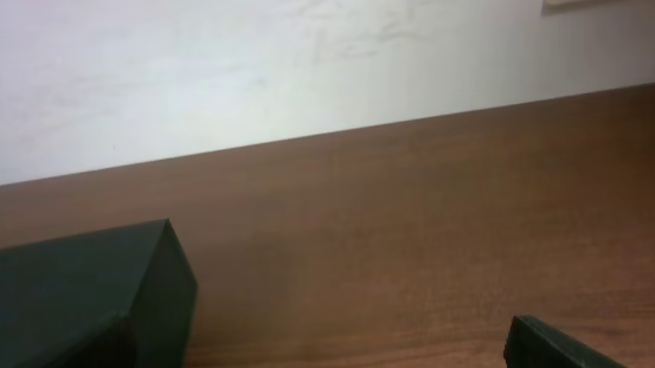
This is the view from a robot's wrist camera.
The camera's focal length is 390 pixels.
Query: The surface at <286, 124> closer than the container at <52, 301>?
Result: No.
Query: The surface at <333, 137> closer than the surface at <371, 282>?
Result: No.
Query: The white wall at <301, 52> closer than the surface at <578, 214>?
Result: No.
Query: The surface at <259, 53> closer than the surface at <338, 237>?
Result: No.
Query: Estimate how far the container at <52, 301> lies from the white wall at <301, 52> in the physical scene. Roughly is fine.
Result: 0.44 metres.
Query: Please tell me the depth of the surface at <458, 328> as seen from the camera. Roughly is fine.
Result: 0.28 metres.
